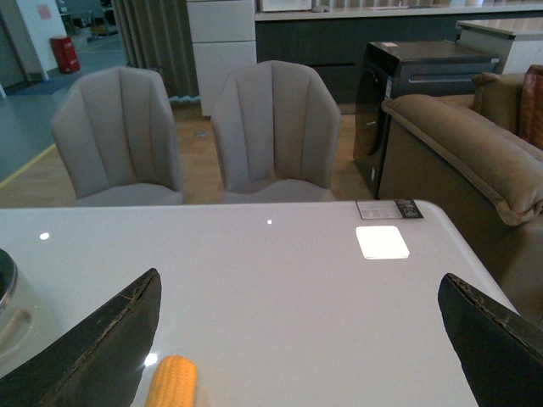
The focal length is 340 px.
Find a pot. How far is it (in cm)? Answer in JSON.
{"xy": [11, 306], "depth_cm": 37.8}
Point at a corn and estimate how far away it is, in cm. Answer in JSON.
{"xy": [173, 379], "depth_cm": 37.9}
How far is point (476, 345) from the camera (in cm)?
8.3
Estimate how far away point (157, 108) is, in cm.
115.2
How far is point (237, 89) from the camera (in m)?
1.13
